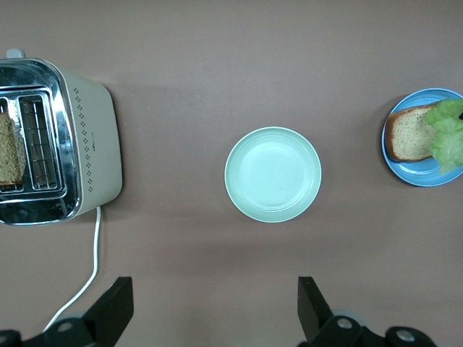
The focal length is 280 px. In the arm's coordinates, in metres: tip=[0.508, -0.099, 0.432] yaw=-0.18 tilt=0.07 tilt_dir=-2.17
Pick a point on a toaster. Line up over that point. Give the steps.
Toaster: at (60, 111)
Where the gripper would land: (234, 175)
Offset right in the picture ≈ -0.251 m
Offset up in the picture ≈ 0.126 m
Picture right, in the arm's axes = (cos(yaw), sin(yaw)) = (cos(-0.18), sin(-0.18)) = (0.984, -0.179)
Picture up, in the arm's axes = (-sin(yaw), cos(yaw)) = (0.179, 0.984)
Move = offset right * picture right + offset up * picture up = -0.251 * (0.984, -0.179) + 0.126 * (0.179, 0.984) = (-0.224, 0.169) m
New position = tip + move = (0.508, -0.099) + (-0.224, 0.169) = (0.284, 0.070) m
Length of the move = sqrt((-0.224)^2 + 0.169^2) = 0.281 m
Lined up before the move (within 0.02 m)? 0.281 >= 0.02, so no
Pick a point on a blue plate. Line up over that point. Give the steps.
Blue plate: at (272, 168)
Where the gripper would land: (234, 175)
Offset right in the picture ≈ 0.080 m
Offset up in the picture ≈ 0.014 m
Picture right, in the arm's axes = (cos(yaw), sin(yaw)) = (cos(-0.18), sin(-0.18)) = (0.984, -0.179)
Picture up, in the arm's axes = (-sin(yaw), cos(yaw)) = (0.179, 0.984)
Move = offset right * picture right + offset up * picture up = 0.080 * (0.984, -0.179) + 0.014 * (0.179, 0.984) = (0.081, -0.001) m
New position = tip + move = (0.508, -0.099) + (0.081, -0.001) = (0.589, -0.100) m
Length of the move = sqrt(0.081^2 + (-0.001)^2) = 0.081 m
Lined up before the move (within 0.02 m)? 0.081 >= 0.02, so no
